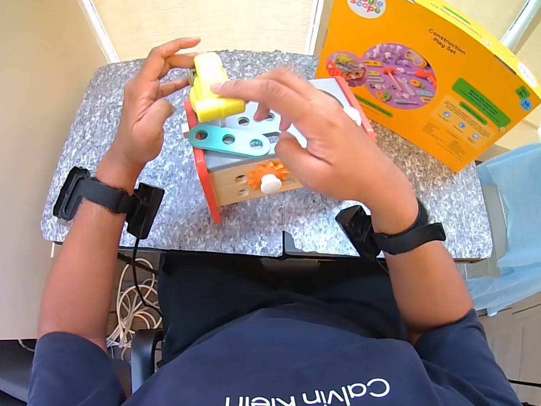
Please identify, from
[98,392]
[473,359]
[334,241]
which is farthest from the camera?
[334,241]

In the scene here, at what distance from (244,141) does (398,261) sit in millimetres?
226

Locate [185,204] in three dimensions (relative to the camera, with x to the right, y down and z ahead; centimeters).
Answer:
(-14.6, 0.1, 47.0)

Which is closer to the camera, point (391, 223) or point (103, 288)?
point (391, 223)

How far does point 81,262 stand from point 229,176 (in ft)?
0.689

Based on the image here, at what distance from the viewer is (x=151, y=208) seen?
0.325m

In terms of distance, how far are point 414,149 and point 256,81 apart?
1.604 feet

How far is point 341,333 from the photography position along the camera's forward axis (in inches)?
11.13

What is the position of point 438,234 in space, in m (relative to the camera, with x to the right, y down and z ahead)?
(0.157, 0.025, 0.226)

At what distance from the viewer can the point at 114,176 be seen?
0.267 meters

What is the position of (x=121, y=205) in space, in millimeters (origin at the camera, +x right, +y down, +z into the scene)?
(-165, -1, 284)

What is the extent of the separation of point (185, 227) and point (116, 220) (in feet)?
0.581

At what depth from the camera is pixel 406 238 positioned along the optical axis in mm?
248

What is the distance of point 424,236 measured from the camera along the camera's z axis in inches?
9.33

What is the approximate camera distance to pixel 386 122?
1.837ft

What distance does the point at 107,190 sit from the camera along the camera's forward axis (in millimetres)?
267

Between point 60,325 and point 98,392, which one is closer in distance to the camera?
point 98,392

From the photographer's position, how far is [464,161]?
0.504 meters

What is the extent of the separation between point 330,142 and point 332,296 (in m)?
0.370

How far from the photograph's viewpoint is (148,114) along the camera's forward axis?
9.80 inches

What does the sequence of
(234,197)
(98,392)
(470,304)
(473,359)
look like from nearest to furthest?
(98,392) < (473,359) < (470,304) < (234,197)

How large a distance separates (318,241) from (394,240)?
213 millimetres

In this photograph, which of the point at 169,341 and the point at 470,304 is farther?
the point at 169,341
